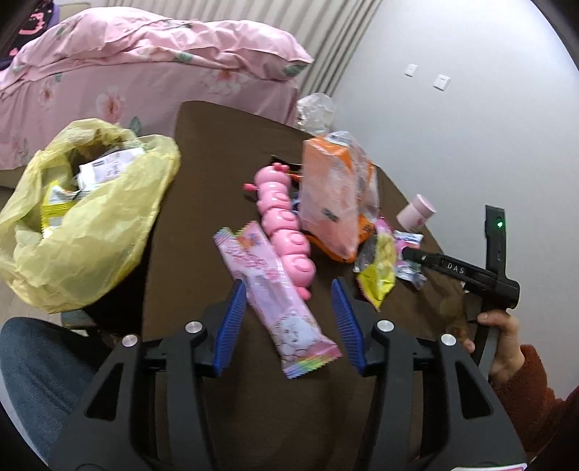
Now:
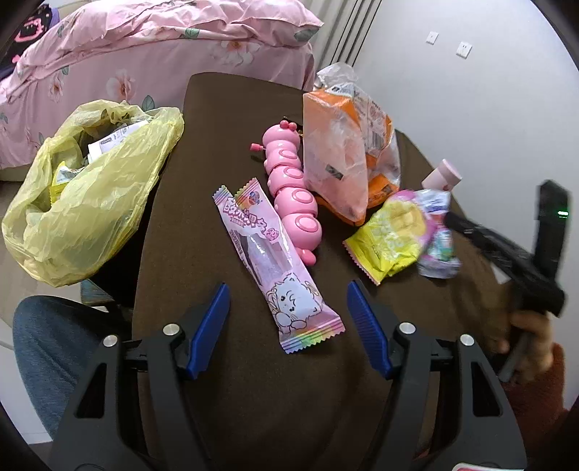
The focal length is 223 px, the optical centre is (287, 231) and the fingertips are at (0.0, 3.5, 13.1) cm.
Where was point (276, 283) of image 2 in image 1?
[279, 318]
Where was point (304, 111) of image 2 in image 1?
[305, 157]
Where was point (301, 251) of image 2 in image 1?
[298, 288]
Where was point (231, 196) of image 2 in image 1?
[233, 238]
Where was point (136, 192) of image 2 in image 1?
[138, 226]
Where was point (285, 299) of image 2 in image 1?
[288, 332]
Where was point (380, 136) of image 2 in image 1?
[364, 180]
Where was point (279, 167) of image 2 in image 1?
[273, 209]
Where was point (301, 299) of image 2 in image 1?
[302, 331]
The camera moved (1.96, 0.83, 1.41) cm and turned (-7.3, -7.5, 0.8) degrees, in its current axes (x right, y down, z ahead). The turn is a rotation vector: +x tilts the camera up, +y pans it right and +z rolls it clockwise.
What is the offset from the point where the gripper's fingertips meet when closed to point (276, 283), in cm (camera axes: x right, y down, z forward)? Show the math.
In image 1: (279, 318)
Lens distortion: small
With the camera's turn undone = (279, 318) rotated by (7.3, 7.5, -0.8) degrees = (309, 287)
Shift in x = 309 - 276 = 33 px
Pixels from centre = 309 - 287 = 22 px
Depth = (focal length * move right - pixels from centre * move ahead) / shift = (223 * 1.96 - 22 * 1.41) / 33 = (437.08 - 31.02) / 33 = 406.06 / 33 = 12.3 cm
Right of the camera = (x - centre x) * depth / focal length = (276 - 287) * 12.3 / 223 = -0.6 cm
Down from the camera = (y - centre y) * depth / focal length = (283 - 231) * 12.3 / 223 = 2.9 cm
From the fingertips = (right, down, depth) - fingertips = (-0.6, 2.9, 12.3) - (0.0, 3.5, 13.1) = (-0.6, -0.6, -0.8) cm
Between the fingers? yes
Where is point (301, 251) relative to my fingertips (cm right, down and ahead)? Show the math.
In image 1: (298, 288)
Lens distortion: small
With the camera's turn undone = (298, 288) rotated by (7.3, 7.5, -0.8) degrees = (328, 259)
Shift in x = 328 - 301 = 27 px
Pixels from centre = 328 - 287 = 41 px
Depth = (focal length * move right - pixels from centre * move ahead) / shift = (223 * 1.96 - 41 * 1.41) / 27 = (437.08 - 57.81) / 27 = 379.27 / 27 = 14.0 cm
Right of the camera = (x - centre x) * depth / focal length = (301 - 287) * 14.0 / 223 = 0.9 cm
Down from the camera = (y - centre y) * depth / focal length = (251 - 231) * 14.0 / 223 = 1.3 cm
From the fingertips = (right, down, depth) - fingertips = (0.9, 1.3, 14.0) - (0.0, 3.5, 13.1) = (0.9, -2.2, 0.9) cm
Between the fingers? no
